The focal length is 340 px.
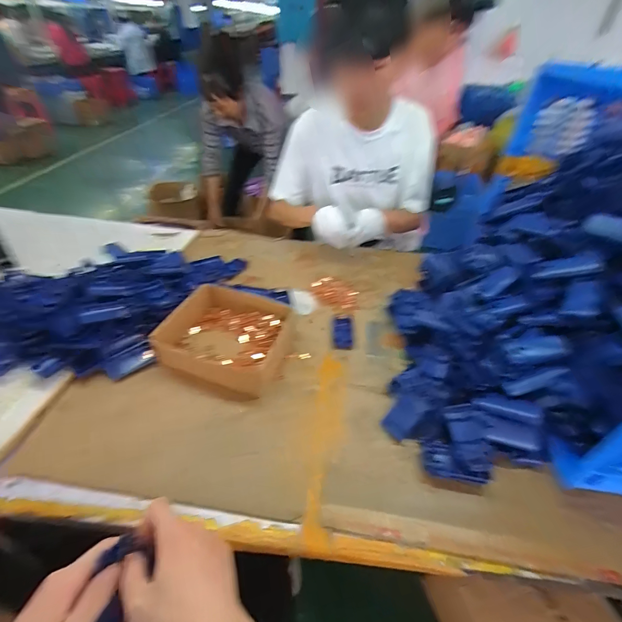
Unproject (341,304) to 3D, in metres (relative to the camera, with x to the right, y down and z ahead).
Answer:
(0.070, -0.014, 0.783)

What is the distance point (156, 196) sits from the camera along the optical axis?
230.8 centimetres

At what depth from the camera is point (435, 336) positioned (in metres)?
0.639

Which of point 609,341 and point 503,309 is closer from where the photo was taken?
point 609,341

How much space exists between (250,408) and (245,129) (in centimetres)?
150.2

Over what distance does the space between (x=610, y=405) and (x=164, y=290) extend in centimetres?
77.7

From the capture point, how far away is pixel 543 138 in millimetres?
742

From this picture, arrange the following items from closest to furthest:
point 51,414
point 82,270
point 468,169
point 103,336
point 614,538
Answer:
point 614,538 < point 51,414 < point 103,336 < point 82,270 < point 468,169

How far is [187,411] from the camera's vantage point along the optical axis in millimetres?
564

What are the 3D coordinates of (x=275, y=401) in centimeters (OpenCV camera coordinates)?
(-6.3, 15.9, 59.2)

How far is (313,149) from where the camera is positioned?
96.2cm

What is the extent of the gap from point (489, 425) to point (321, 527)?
0.296m

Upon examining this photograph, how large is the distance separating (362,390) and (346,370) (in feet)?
0.166

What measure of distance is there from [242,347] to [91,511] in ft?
1.091

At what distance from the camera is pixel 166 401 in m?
0.574

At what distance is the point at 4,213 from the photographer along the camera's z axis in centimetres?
90.7

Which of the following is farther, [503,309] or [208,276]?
[208,276]

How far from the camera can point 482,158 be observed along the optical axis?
1.333 m

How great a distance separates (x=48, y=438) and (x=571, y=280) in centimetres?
88.1

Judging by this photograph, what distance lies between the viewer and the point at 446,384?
572 millimetres

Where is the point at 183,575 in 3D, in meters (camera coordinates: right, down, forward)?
(-0.107, 0.223, 0.284)

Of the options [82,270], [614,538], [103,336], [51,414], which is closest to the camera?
[614,538]

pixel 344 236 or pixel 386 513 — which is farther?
pixel 344 236
